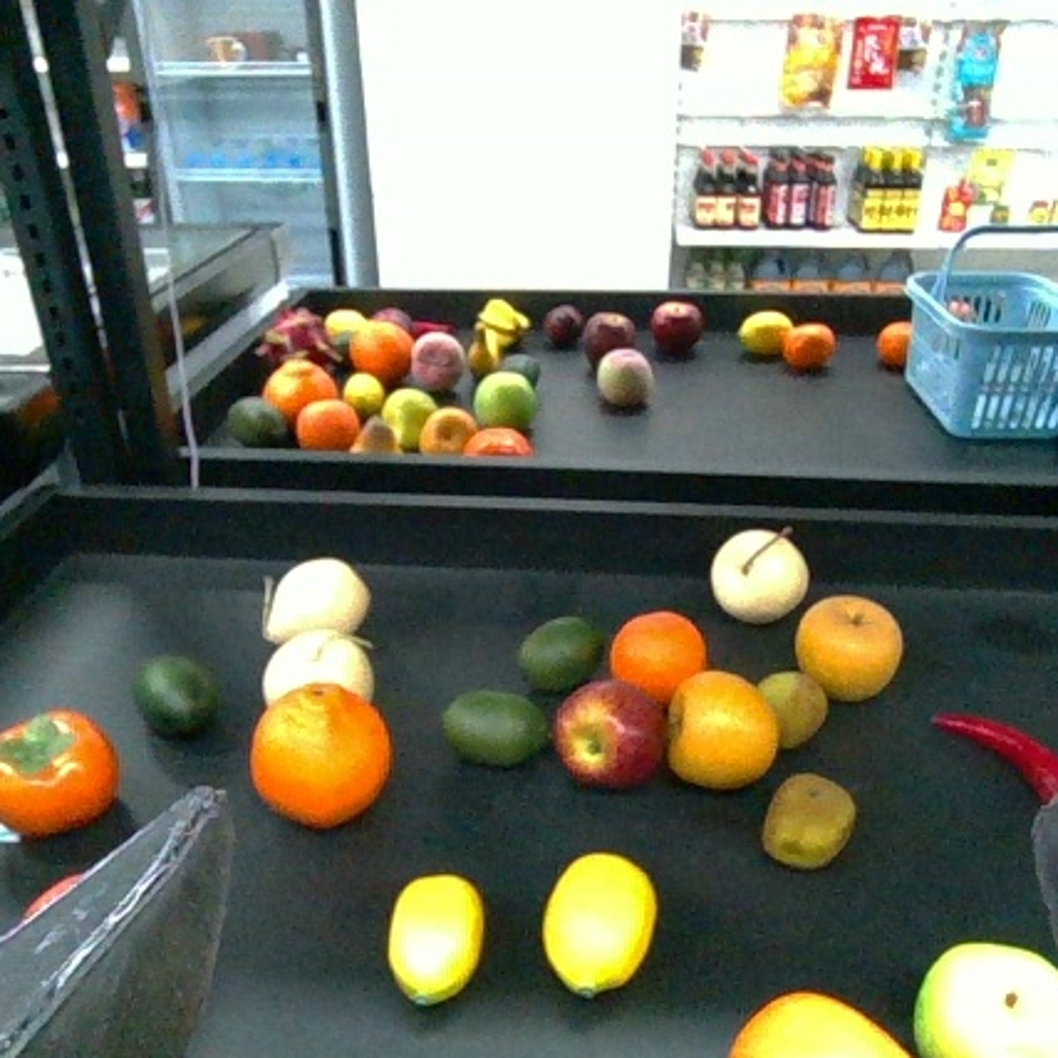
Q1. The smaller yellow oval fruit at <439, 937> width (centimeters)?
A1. 5.7 cm.

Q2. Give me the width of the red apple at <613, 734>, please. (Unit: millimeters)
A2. 81 mm.

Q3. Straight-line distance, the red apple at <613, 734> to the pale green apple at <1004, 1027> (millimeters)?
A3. 305 mm.

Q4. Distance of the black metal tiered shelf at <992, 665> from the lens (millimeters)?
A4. 889 mm.

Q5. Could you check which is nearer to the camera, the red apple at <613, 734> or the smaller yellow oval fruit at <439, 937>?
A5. The smaller yellow oval fruit.

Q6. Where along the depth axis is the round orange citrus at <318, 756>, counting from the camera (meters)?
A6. 0.662 m.

